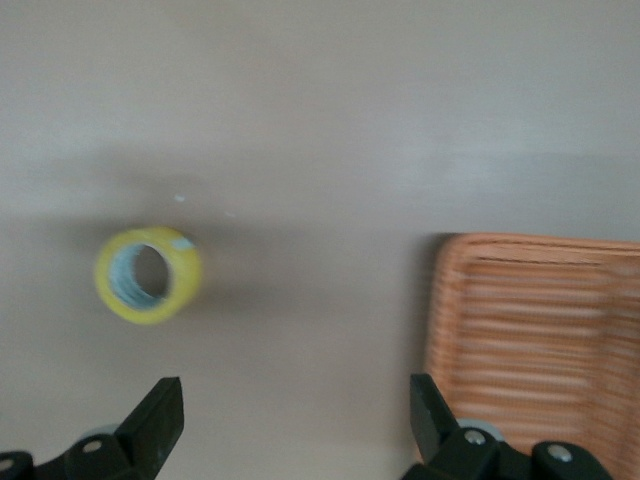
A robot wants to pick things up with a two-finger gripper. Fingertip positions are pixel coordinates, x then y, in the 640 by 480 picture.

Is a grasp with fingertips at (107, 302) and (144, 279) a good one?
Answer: Yes

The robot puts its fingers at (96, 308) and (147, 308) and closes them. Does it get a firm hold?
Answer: No

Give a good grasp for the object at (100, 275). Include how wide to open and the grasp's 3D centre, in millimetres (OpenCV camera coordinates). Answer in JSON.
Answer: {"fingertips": [[134, 222], [147, 253]], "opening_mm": 40, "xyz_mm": [-218, -5, 464]}

